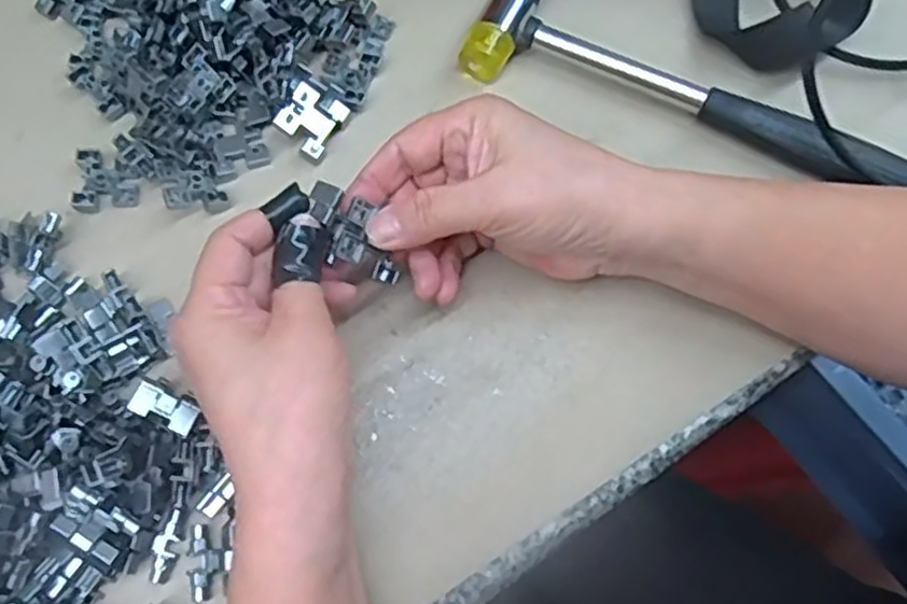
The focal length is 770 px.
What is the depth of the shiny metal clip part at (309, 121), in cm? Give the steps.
Endpoints: (339, 98), (301, 154)
True size: about 3.4 cm
Apparent size = sqrt((339 - 301)^2 + (154 - 98)^2) = 68 px
Depth = focal length * true size / apparent size = 770 * 3.4 / 68 = 38.5 cm
